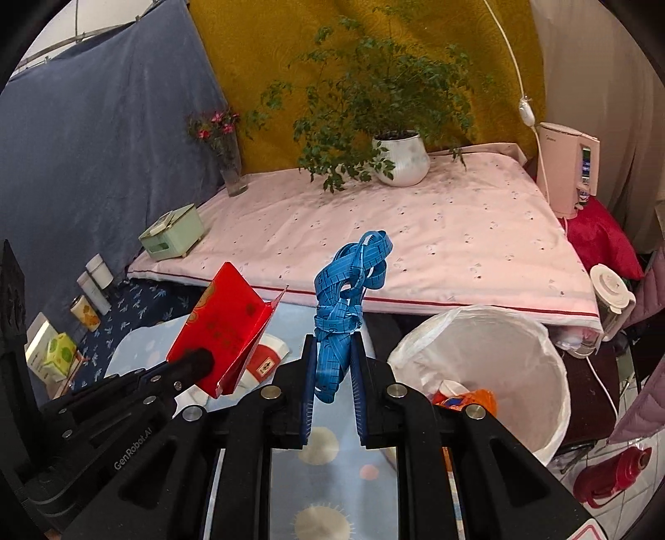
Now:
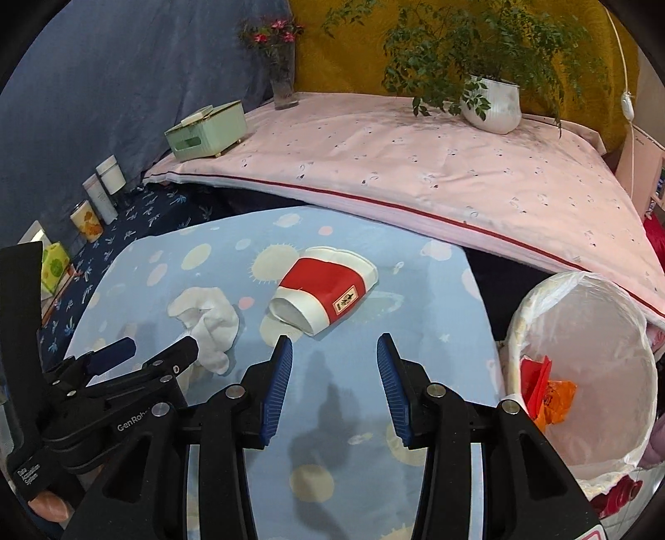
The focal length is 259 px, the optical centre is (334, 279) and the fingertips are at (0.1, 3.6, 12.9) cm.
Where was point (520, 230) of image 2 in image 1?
[395, 290]
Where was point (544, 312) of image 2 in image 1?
[422, 350]
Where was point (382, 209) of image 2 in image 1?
[294, 296]
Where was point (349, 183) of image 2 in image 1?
[271, 279]
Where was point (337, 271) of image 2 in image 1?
[259, 349]
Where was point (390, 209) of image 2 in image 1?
[299, 295]
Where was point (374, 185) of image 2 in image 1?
[287, 277]
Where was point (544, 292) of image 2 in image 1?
[414, 336]
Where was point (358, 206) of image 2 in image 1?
[280, 295]
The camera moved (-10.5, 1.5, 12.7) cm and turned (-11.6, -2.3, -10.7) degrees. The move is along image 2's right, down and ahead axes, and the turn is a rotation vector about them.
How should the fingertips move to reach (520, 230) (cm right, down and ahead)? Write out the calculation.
Same point in image 1: (395, 290)
Lens distortion: too large to triangulate
Estimated depth ≈ 23.3 cm
Right of the camera ≈ 21.2 cm
Down from the camera ≈ -5.5 cm
Offset = (right, down, depth) − fingertips = (21.2, -5.5, 23.3) − (0.1, 3.6, 12.9) = (21.1, -9.1, 10.4) cm
Between the fingers? no
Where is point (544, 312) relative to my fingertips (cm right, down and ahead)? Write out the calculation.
Same point in image 1: (422, 350)
Lens distortion: too large to triangulate
Estimated depth ≈ 20.3 cm
Right of the camera ≈ 22.2 cm
Down from the camera ≈ 3.5 cm
Offset = (right, down, depth) − fingertips = (22.2, 3.5, 20.3) − (0.1, 3.6, 12.9) = (22.1, -0.1, 7.4) cm
Between the fingers? no
